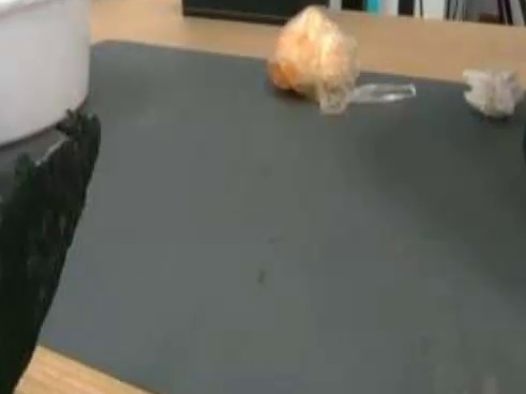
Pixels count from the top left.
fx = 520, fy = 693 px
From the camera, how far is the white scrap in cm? 44.6
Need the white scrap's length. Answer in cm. 4.9
